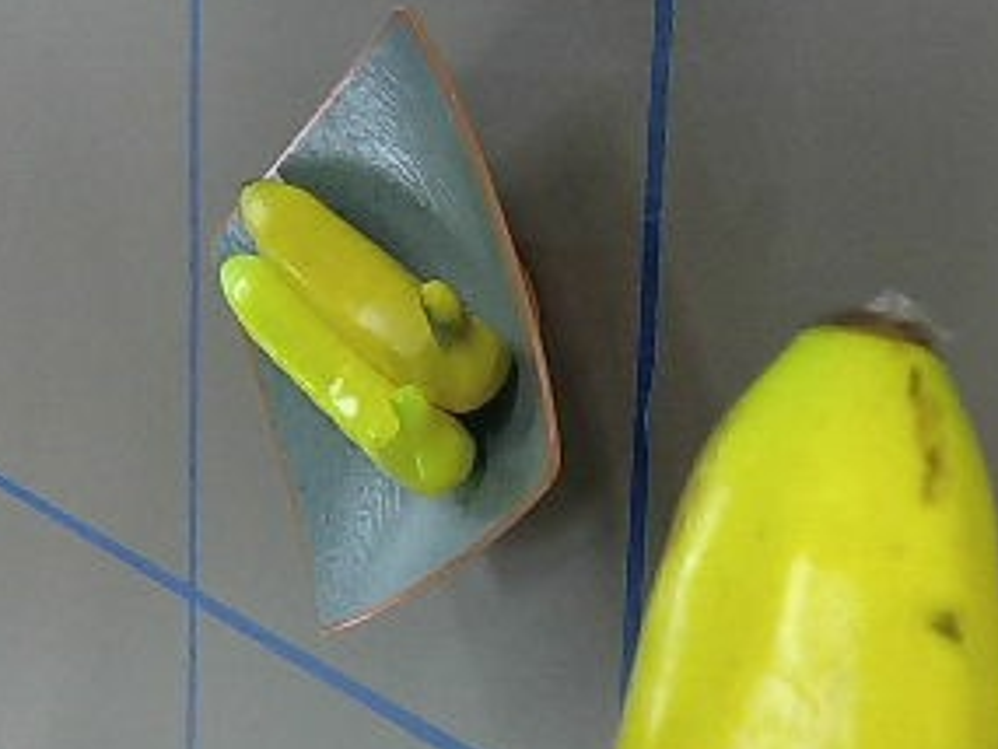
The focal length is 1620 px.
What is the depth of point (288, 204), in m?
0.718
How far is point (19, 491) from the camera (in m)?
1.208
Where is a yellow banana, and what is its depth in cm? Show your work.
Position in the image: (421, 337)
Endpoints: (339, 330), (394, 261)
Span in the image = √((394 - 339)² + (330 - 261)²) = 88 px
Real span ≈ 3.7 cm
Depth = focal length · real span / span in the image = 1620 · 3.7 / 88 = 68.1 cm
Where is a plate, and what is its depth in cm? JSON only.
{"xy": [390, 155], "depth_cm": 69.0}
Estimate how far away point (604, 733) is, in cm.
68.4
